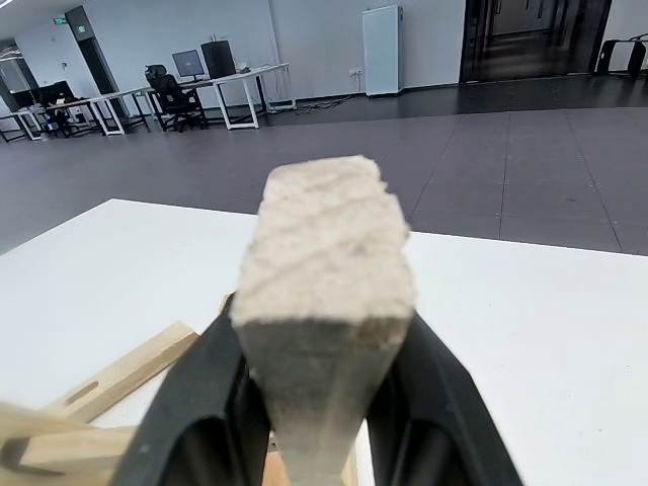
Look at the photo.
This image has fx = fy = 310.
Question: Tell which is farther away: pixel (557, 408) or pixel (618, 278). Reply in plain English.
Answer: Pixel (618, 278) is the more distant one.

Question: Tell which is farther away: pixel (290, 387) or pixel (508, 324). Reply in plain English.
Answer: Pixel (508, 324) is the more distant one.

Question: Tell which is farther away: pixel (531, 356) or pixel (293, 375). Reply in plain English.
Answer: Pixel (531, 356) is the more distant one.

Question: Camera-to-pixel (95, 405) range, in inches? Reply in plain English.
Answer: Estimated at 10.1 inches.

